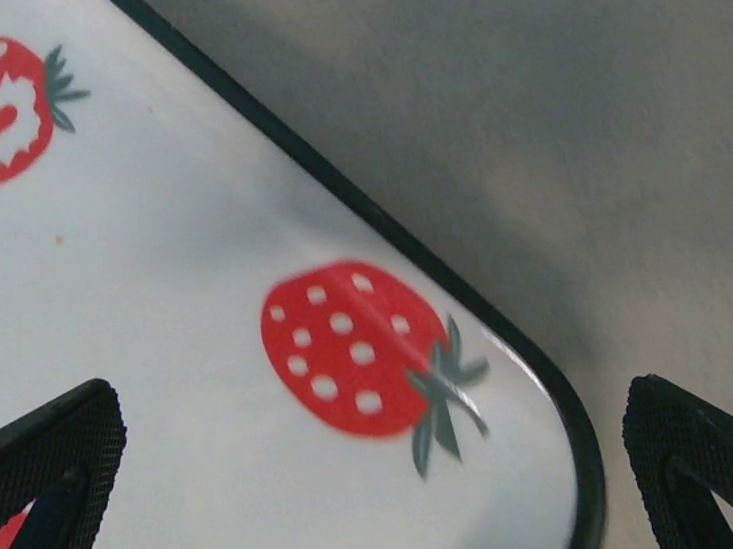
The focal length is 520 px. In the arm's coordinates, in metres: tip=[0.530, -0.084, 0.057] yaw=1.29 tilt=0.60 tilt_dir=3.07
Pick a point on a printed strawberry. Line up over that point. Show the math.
Printed strawberry: pixel (356, 344)
Going straight down, the gripper lands at: (395, 369)
Gap right in the picture ≈ -0.010 m
Gap up in the picture ≈ 0.005 m
Picture right, in the arm's axes = (cos(yaw), sin(yaw)) = (cos(1.29), sin(1.29)) = (0.277, 0.961)
Picture up, in the arm's axes = (-sin(yaw), cos(yaw)) = (-0.961, 0.277)
Move = gap right × picture right + gap up × picture up = -0.010 × (0.277, 0.961) + 0.005 × (-0.961, 0.277) = (-0.008, -0.008) m
Target = tip + move = (0.530, -0.084) + (-0.008, -0.008) = (0.522, -0.092) m
Length of the move = √((-0.008)² + (-0.008)²) = 0.011 m
Lined up before moving (within 0.02 m)? 0.011 < 0.02, so yes
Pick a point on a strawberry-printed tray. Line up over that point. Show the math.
Strawberry-printed tray: pixel (324, 393)
Going straight down, the gripper lands at: (395, 369)
Gap right in the picture ≈ -0.019 m
Gap up in the picture ≈ -0.007 m
Picture right, in the arm's axes = (cos(yaw), sin(yaw)) = (cos(1.29), sin(1.29)) = (0.277, 0.961)
Picture up, in the arm's axes = (-sin(yaw), cos(yaw)) = (-0.961, 0.277)
Move = gap right × picture right + gap up × picture up = -0.019 × (0.277, 0.961) + (-0.007) × (-0.961, 0.277) = (0.001, -0.020) m
Target = tip + move = (0.530, -0.084) + (0.001, -0.020) = (0.531, -0.104) m
Length of the move = √(0.001² + (-0.020)²) = 0.02002 m
Lined up before moving (within 0.02 m)? 0.02002 ≥ 0.02, so no
